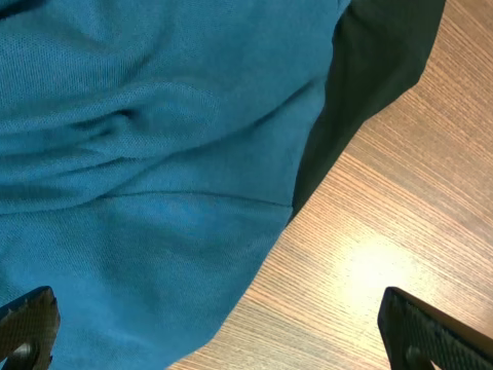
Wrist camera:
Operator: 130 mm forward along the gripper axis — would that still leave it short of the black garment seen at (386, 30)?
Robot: yes
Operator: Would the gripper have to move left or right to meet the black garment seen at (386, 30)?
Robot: I'd say right.
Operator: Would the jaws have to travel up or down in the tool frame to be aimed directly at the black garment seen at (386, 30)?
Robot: It's up in the gripper's frame.
